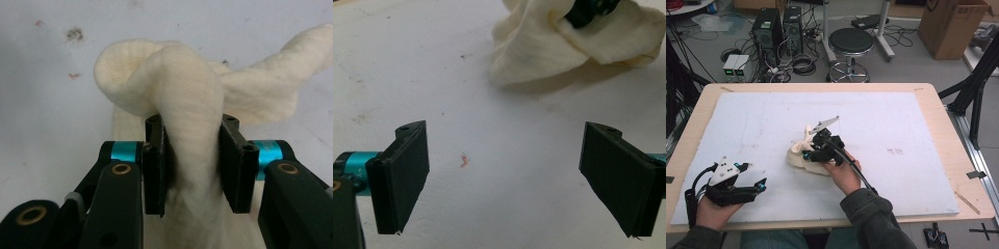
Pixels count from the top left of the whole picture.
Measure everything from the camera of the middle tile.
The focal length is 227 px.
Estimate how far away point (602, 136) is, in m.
0.087
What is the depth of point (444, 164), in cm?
17.4
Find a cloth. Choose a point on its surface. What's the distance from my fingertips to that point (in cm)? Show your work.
Where the fingertips would meet: pixel (502, 139), depth ≈ 11.4 cm
Cloth: pixel (533, 47), depth ≈ 20.0 cm
Ahead = object depth - fingertip depth = 20.0 - 11.4 = 8.6 cm
Right of the fingertips ≈ 3.5 cm
Down from the fingertips ≈ -7.6 cm
Distance = √(ahead² + right² + down²) = √(8.6² + 3.5² + (-7.6)²) = 12.0 cm
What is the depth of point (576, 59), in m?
0.207
